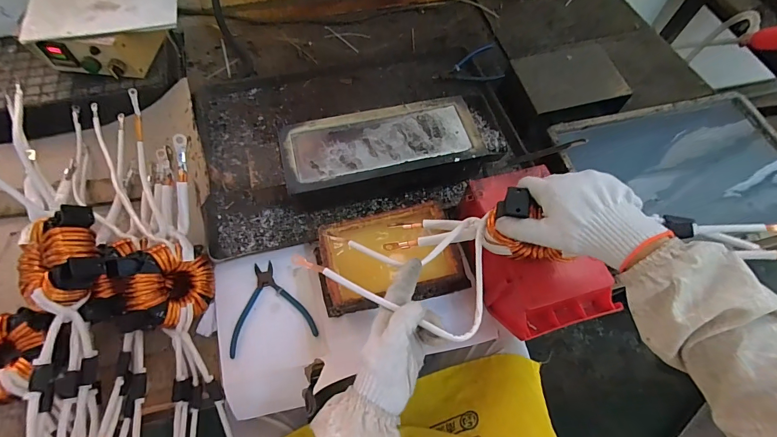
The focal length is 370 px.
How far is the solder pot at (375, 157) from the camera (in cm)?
66.7
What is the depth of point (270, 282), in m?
0.575
